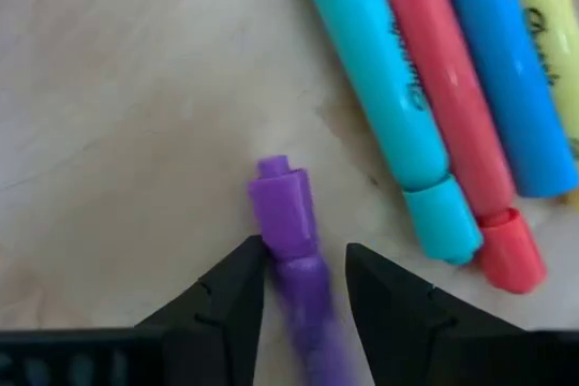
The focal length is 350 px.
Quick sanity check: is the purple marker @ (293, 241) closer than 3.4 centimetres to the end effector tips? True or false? true
